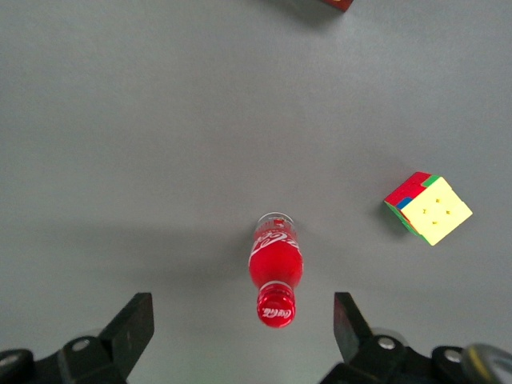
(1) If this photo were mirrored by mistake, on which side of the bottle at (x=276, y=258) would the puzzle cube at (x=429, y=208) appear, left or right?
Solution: left
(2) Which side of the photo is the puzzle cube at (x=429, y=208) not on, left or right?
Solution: left
